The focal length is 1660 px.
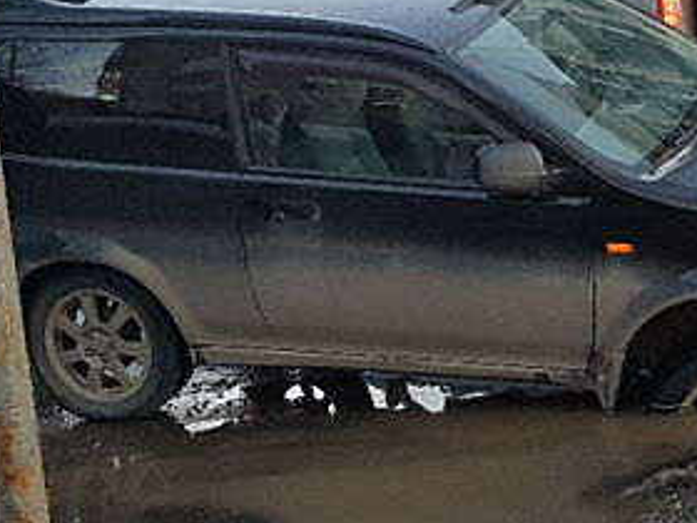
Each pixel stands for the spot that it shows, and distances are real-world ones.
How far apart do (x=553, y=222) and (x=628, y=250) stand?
26 cm

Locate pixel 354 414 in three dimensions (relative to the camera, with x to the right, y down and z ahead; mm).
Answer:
(28, 578, 6348)

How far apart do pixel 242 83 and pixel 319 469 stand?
54.6 inches

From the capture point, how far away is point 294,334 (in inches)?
237

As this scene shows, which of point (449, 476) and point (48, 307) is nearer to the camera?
point (449, 476)

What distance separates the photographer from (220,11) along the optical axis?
6093mm

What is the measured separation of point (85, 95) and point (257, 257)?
0.92 m

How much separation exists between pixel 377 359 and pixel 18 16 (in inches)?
74.0

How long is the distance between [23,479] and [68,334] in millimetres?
2959

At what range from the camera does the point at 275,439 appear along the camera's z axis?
6.18 m

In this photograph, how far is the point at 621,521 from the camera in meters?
4.84

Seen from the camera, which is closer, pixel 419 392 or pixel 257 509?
pixel 257 509

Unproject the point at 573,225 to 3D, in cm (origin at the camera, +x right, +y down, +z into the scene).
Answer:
(73, -12, 539)

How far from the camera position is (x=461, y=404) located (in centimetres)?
624

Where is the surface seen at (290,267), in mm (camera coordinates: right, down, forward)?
(-201, 21, 5906)

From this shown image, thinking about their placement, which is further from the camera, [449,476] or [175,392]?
[175,392]

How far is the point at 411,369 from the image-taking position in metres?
5.88

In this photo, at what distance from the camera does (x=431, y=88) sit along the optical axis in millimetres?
5625

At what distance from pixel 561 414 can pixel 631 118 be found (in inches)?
42.6

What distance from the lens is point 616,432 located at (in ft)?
18.2

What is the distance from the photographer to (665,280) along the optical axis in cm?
529
